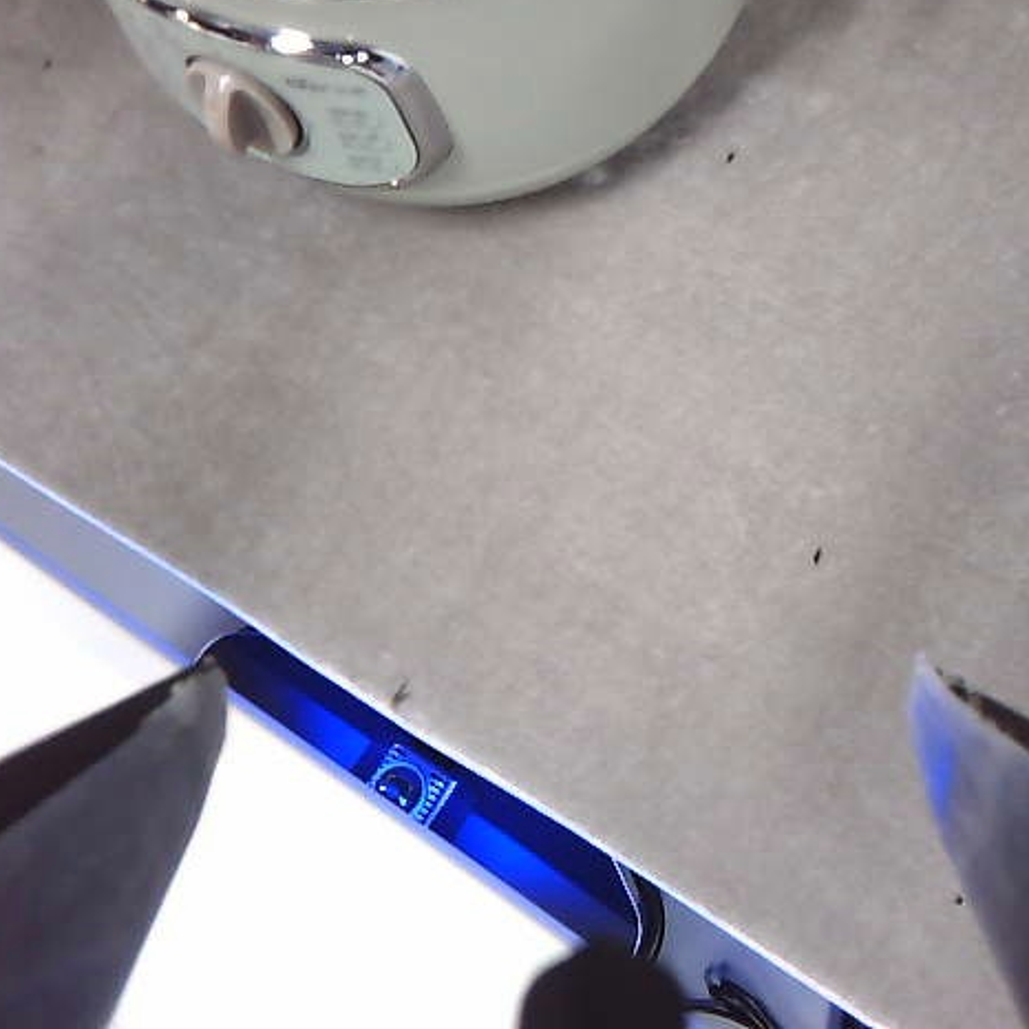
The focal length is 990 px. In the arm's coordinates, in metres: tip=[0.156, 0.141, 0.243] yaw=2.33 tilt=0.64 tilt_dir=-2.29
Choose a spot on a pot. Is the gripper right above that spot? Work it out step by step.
Pot: at (528, 78)
Where the gripper would land: (628, 739)
Offset right in the picture ≈ -0.029 m
Offset up in the picture ≈ 0.203 m
Picture right, in the arm's axes = (cos(yaw), sin(yaw)) = (cos(2.33), sin(2.33)) = (-0.688, 0.725)
Picture up, in the arm's axes = (-sin(yaw), cos(yaw)) = (-0.725, -0.688)
Move = offset right × picture right + offset up × picture up = -0.029 × (-0.688, 0.725) + 0.203 × (-0.725, -0.688) = (-0.127, -0.161) m
Goal = tip + move = (0.156, 0.141) + (-0.127, -0.161) = (0.029, -0.020) m
Length of the move = √((-0.127)² + (-0.161)²) = 0.205 m
Lined up (within 0.02 m)? 0.205 ≥ 0.02, so no
